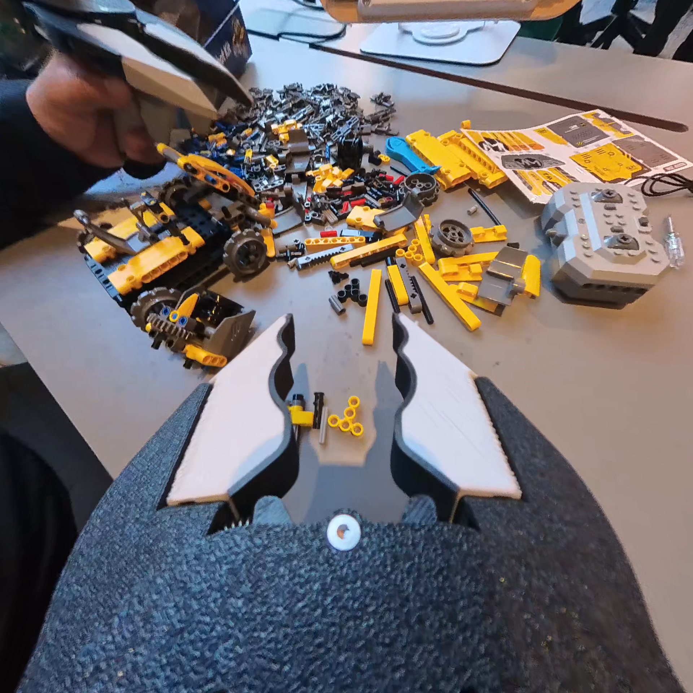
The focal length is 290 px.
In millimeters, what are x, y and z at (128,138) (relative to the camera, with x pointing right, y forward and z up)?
(-203, 270, 193)

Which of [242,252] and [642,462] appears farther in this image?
[242,252]

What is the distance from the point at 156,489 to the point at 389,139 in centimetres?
39.4

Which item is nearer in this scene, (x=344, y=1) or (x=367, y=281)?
(x=367, y=281)

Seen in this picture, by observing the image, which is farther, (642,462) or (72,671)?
(642,462)

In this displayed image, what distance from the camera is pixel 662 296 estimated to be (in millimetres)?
219

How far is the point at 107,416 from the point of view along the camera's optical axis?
209 millimetres

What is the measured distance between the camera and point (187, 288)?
25.0 centimetres

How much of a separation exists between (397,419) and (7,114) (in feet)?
1.32

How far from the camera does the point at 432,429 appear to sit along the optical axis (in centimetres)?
7.7

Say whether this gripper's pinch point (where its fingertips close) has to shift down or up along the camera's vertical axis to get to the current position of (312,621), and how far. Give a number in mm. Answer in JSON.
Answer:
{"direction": "down", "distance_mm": 53}

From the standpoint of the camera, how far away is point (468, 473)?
0.07 meters

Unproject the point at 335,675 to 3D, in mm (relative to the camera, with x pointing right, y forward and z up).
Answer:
(-1, 37, -42)

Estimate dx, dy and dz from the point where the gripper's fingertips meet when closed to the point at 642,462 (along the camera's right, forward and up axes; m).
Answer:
(0.171, 0.015, -0.081)

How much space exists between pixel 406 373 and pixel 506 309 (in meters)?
0.16

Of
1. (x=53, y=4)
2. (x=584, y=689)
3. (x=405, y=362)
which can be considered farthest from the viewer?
(x=53, y=4)

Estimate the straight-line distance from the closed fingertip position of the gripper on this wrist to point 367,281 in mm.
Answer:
107

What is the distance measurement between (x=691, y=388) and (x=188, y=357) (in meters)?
0.33

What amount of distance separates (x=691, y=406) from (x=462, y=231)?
191 mm

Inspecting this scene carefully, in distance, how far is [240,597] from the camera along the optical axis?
0.144 ft

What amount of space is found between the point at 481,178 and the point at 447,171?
3.3cm

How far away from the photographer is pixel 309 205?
0.964 ft

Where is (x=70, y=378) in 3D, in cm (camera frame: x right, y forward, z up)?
(-21.5, 22.6, -2.5)

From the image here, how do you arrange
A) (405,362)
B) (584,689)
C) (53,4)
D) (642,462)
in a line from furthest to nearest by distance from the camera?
(53,4) → (642,462) → (405,362) → (584,689)

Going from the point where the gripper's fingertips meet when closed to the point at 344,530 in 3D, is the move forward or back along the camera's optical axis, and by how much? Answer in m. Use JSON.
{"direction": "back", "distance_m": 0.100}

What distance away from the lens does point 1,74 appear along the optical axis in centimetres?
39.7

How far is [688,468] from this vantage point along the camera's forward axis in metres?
0.17
